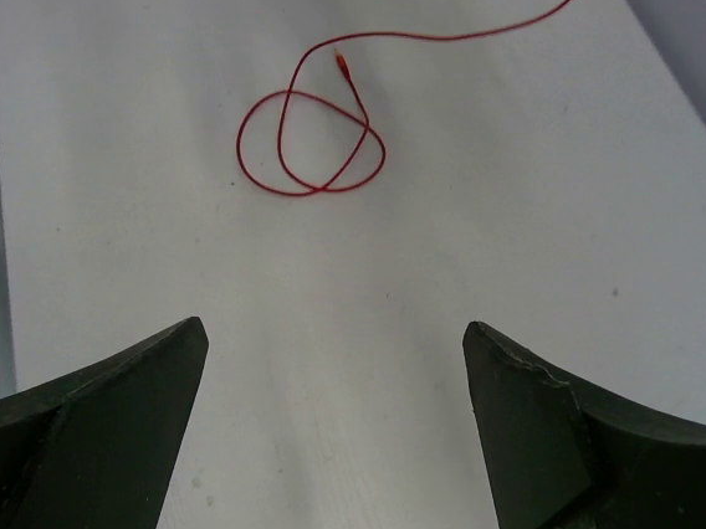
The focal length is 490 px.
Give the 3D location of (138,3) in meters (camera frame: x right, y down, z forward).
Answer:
(-0.208, -0.254, 0.475)

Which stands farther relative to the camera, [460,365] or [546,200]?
[546,200]

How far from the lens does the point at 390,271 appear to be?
0.42m

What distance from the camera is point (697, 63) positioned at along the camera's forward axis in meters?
0.55

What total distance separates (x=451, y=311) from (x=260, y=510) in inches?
8.41

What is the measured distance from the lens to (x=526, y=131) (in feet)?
1.68

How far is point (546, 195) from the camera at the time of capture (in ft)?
1.58

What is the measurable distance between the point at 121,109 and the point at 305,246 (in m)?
0.20

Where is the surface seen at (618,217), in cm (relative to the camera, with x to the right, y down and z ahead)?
(26.9, -4.7, 49.1)

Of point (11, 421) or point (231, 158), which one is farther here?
point (231, 158)

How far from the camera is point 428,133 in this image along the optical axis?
0.48 metres

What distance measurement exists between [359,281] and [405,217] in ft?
0.25

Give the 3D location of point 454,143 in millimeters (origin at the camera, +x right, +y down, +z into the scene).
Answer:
(101, -120, 486)

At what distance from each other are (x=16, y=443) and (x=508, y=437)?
0.313 feet

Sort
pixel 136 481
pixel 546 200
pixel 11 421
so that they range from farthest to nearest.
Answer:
pixel 546 200, pixel 136 481, pixel 11 421

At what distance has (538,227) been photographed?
0.47 metres

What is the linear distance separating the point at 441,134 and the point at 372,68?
101mm

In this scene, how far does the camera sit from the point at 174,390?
0.410ft

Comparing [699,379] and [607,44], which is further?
[607,44]

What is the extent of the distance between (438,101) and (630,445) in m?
0.48

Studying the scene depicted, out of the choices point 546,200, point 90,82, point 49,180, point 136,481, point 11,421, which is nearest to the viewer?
point 11,421

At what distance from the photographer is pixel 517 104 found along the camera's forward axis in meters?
0.53

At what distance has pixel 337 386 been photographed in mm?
368
